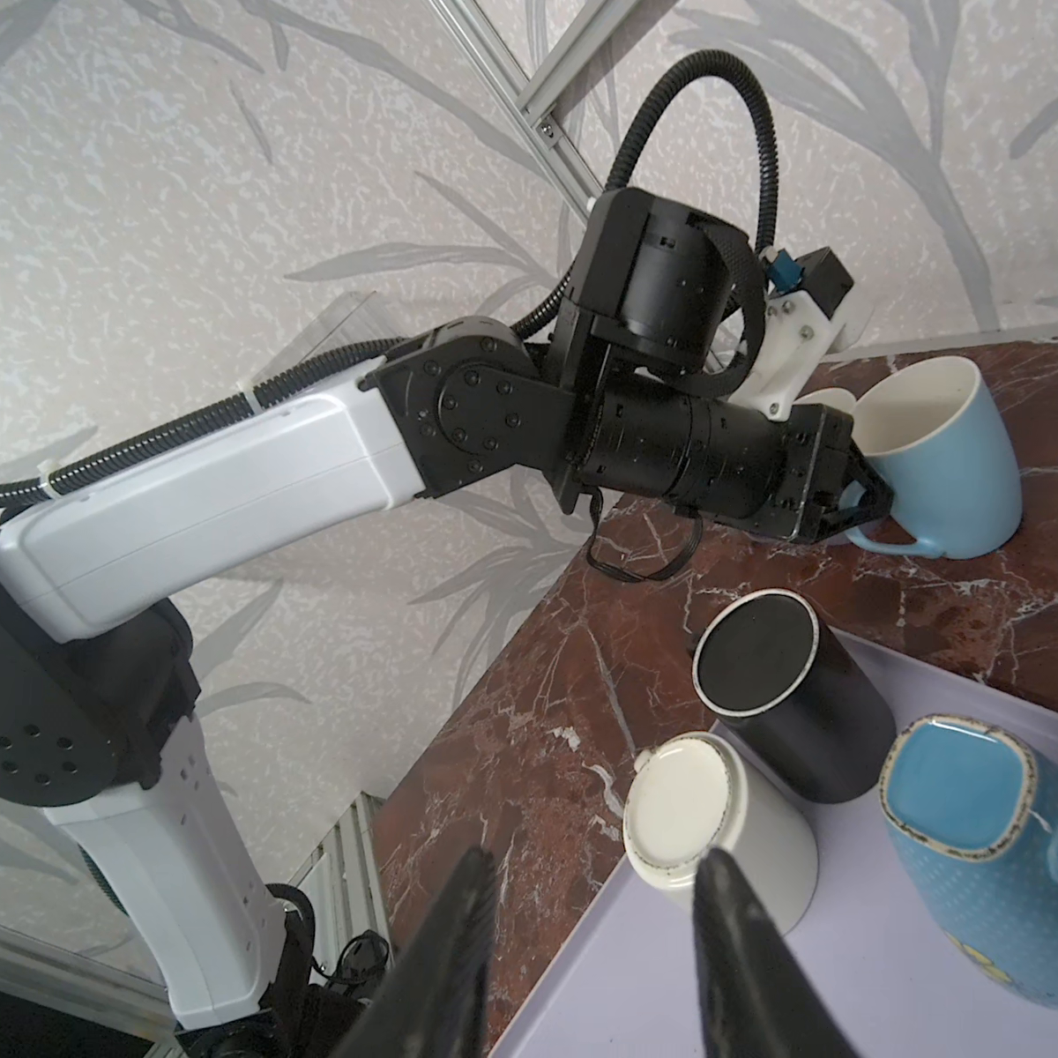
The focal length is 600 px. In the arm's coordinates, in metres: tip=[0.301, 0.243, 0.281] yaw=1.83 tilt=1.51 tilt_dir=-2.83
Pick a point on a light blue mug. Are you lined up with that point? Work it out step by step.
Light blue mug: at (942, 458)
Spot straight below the gripper: below the picture
Gap right in the picture ≈ 0.128 m
Gap up in the picture ≈ 0.256 m
Picture right, in the arm's axes = (cos(yaw), sin(yaw)) = (cos(1.83), sin(1.83)) = (-0.256, 0.967)
Picture up, in the arm's axes = (-sin(yaw), cos(yaw)) = (-0.967, -0.256)
Move = gap right × picture right + gap up × picture up = 0.128 × (-0.256, 0.967) + 0.256 × (-0.967, -0.256) = (-0.280, 0.058) m
New position = tip + move = (0.301, 0.243) + (-0.280, 0.058) = (0.021, 0.301) m
Length of the move = √((-0.280)² + 0.058²) = 0.286 m
Lined up (within 0.02 m)? 0.286 ≥ 0.02, so no
